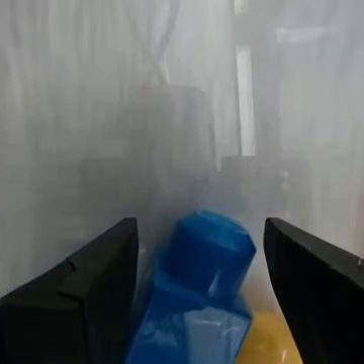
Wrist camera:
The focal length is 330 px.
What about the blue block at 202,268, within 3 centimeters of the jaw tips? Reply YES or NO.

YES

